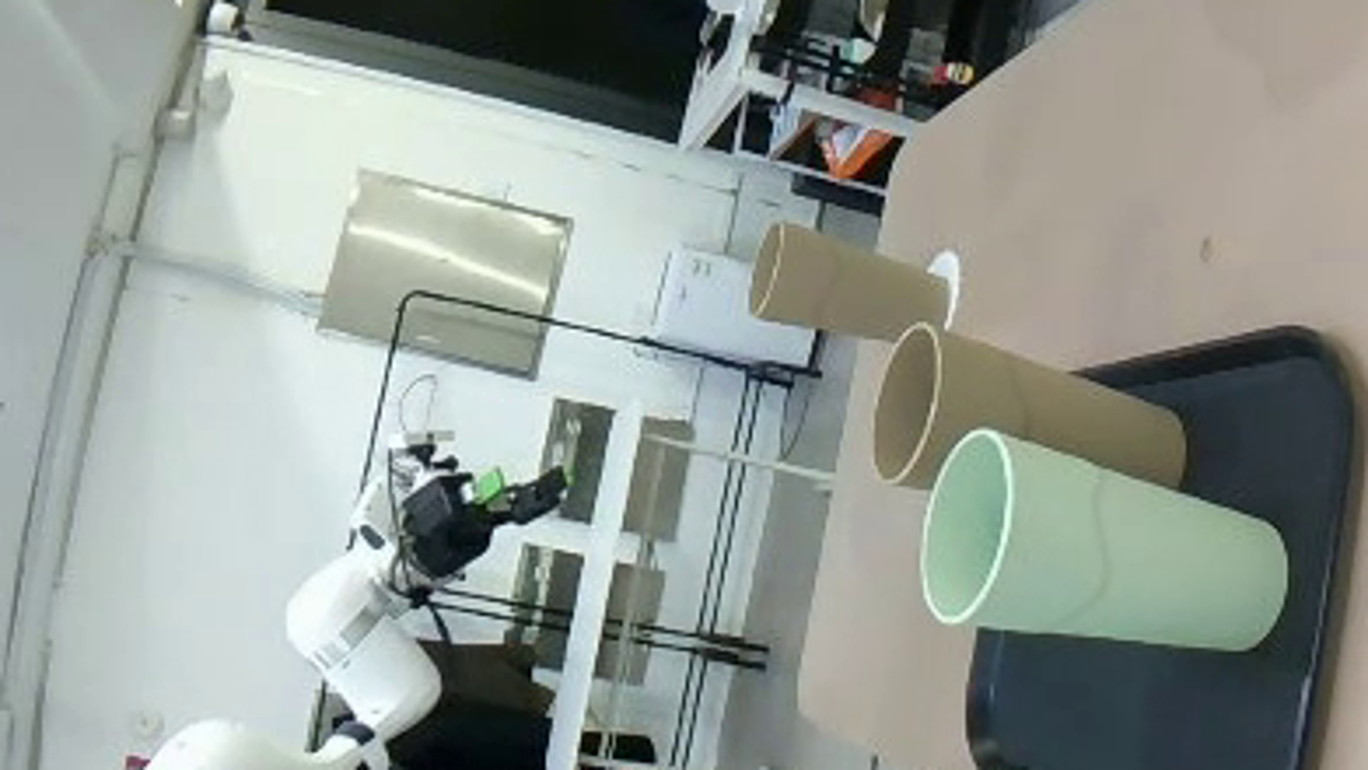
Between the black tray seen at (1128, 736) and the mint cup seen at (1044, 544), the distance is 21.1cm.
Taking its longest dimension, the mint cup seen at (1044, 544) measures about 17.5cm.
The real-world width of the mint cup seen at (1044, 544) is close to 7.1cm.
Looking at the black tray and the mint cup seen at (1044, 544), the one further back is the black tray.
